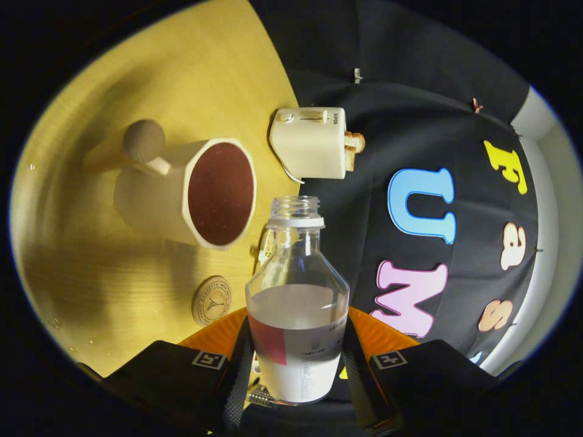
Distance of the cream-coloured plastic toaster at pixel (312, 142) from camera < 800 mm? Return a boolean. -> True
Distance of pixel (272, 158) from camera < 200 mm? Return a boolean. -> False
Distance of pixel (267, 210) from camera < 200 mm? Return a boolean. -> False
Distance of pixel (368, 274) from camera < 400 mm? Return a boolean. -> False
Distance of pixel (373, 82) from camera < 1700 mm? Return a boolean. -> True
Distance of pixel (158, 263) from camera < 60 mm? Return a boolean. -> False
